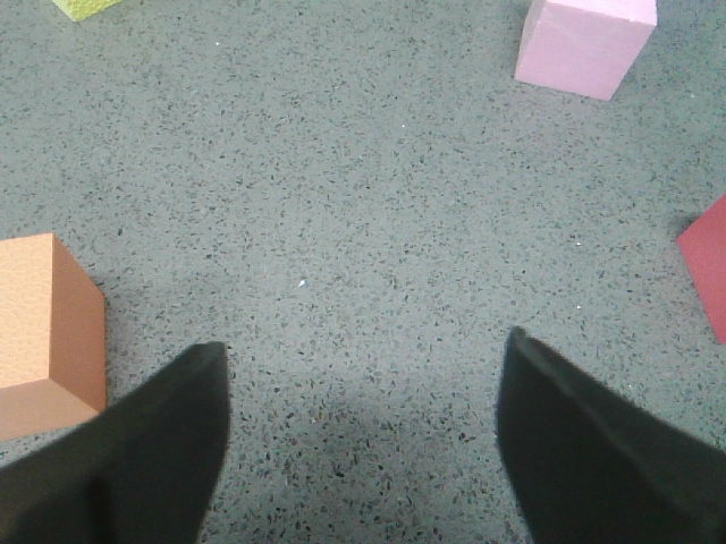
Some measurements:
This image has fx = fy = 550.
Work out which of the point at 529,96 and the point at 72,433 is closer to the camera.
the point at 72,433
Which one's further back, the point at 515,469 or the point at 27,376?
the point at 27,376
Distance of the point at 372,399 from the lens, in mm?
255 mm
